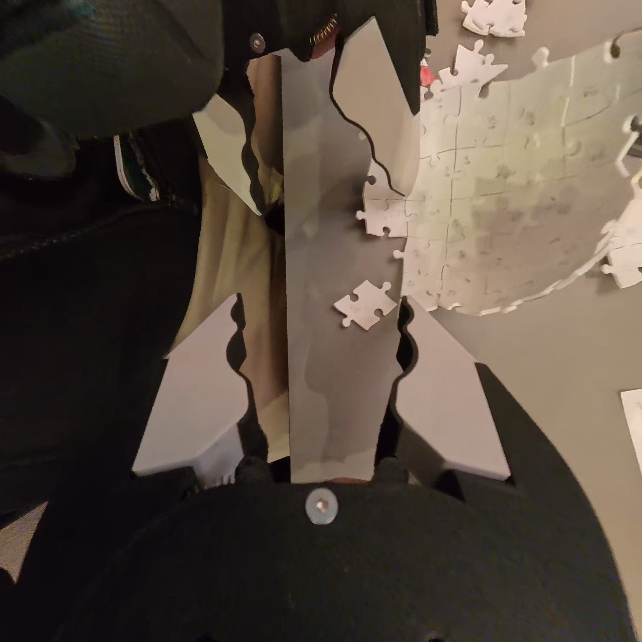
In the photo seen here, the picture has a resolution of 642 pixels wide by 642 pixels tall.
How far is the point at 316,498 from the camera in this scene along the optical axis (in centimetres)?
5.2

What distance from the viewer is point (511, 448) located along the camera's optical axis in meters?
0.064

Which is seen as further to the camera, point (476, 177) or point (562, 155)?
point (476, 177)

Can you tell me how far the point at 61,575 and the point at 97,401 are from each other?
0.124 m

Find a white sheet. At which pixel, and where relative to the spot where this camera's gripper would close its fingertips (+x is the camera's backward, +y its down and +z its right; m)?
(632, 424), offset (-0.005, 0.075, 0.182)

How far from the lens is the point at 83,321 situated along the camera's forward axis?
132 millimetres

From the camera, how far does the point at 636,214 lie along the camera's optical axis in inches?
6.49

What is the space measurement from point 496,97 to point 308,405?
8.25 inches

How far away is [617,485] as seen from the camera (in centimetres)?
15.6

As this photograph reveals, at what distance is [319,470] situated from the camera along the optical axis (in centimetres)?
17.5

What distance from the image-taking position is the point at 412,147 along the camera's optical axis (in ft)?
0.454

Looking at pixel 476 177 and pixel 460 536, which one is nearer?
pixel 460 536

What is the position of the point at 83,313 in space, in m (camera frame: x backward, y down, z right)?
(-0.132, -0.004, -0.116)

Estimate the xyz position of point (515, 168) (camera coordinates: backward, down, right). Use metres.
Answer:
(-0.147, -0.083, 0.106)

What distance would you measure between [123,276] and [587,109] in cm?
24.4

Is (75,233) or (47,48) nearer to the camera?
(47,48)

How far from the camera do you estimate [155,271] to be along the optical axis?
0.558 ft

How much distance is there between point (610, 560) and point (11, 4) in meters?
0.124
